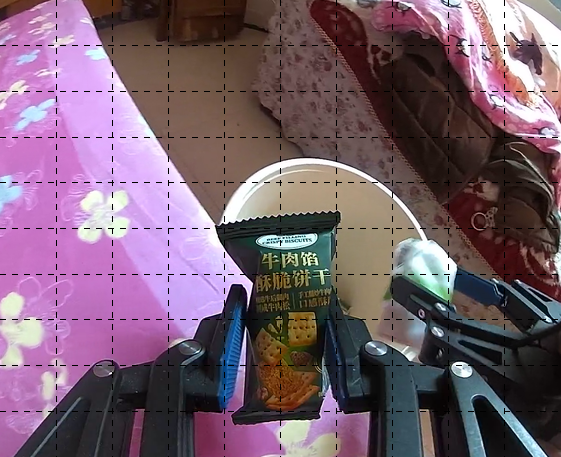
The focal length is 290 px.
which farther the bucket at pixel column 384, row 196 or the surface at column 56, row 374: the bucket at pixel column 384, row 196
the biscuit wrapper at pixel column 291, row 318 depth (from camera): 10 cm
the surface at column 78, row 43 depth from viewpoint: 24 cm
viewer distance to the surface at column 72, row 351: 11 cm
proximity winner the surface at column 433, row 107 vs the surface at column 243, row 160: the surface at column 433, row 107
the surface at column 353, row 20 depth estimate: 49 cm
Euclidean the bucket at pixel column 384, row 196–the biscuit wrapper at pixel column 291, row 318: 31 cm
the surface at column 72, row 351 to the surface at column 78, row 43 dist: 36 cm
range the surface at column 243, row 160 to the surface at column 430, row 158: 51 cm
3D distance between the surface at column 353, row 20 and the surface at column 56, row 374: 70 cm
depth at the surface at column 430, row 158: 47 cm
